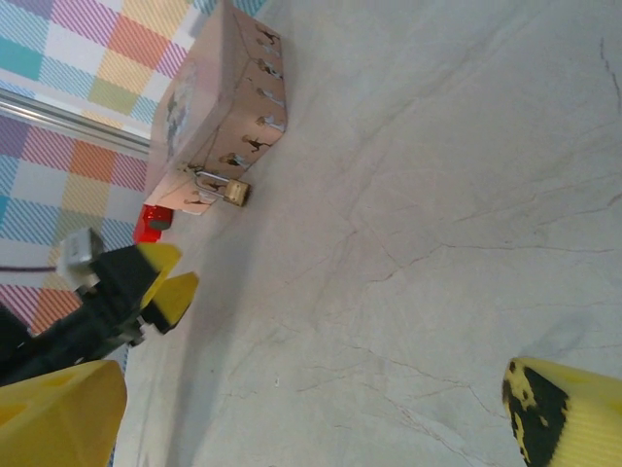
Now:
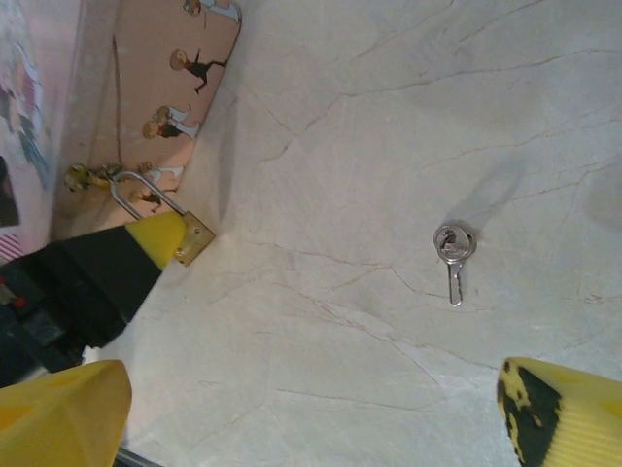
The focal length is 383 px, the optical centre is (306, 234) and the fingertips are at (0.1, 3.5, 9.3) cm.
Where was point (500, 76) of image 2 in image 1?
[567, 254]
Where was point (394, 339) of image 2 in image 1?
[466, 453]
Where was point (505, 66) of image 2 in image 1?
[572, 249]
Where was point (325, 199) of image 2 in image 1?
[418, 321]
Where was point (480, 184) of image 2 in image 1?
[550, 331]
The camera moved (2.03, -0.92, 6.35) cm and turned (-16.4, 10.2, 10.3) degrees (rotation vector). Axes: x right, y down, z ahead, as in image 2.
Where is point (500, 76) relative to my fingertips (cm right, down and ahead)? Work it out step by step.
Same point in image 1: (567, 254)
Lens distortion: small
Without the rotation = (567, 254) rotated by (16.4, -10.2, -10.3) degrees = (475, 107)
Disparity in y = 107 − 76 = 31 px
Pixels from centre = 107 − 234 = -127 px
Depth = (focal length × move down − pixels from centre × move ahead) ÷ disparity = (383 × (-0.92) − (-127) × 6.35) ÷ 31 = (-352.36 − (-806.45)) ÷ 31 = 454.09 ÷ 31 = 14.6 cm
Right of the camera = (x − centre x) × depth ÷ focal length = (500 − 306) × 14.6 ÷ 383 = 7.4 cm
Down from the camera = (y − centre y) × depth ÷ focal length = (76 − 234) × 14.6 ÷ 383 = -6.0 cm
Offset = (right, down, depth) − fingertips = (7.4, -6.0, 14.6) − (0.1, 3.5, 9.3) = (7.3, -9.5, 5.3) cm
Would closing now pinch that exact spot? no
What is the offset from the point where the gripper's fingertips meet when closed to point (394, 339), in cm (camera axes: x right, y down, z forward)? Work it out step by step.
Same point in image 1: (466, 453)
Lens distortion: small
Without the rotation = (466, 453) rotated by (16.4, -10.2, -10.3) degrees = (401, 297)
Disparity in y = 297 − 339 = -42 px
Pixels from centre = 297 − 234 = 63 px
Depth = (focal length × move down − pixels from centre × move ahead) ÷ disparity = (383 × (-0.92) − 63 × 6.35) ÷ (-42) = (-352.36 − 400.05) ÷ (-42) = -752.41 ÷ (-42) = 17.9 cm
Right of the camera = (x − centre x) × depth ÷ focal length = (394 − 306) × 17.9 ÷ 383 = 4.1 cm
Down from the camera = (y − centre y) × depth ÷ focal length = (339 − 234) × 17.9 ÷ 383 = 4.9 cm
Offset = (right, down, depth) − fingertips = (4.1, 4.9, 17.9) − (0.1, 3.5, 9.3) = (4.0, 1.4, 8.6) cm
Would closing now pinch that exact spot? no
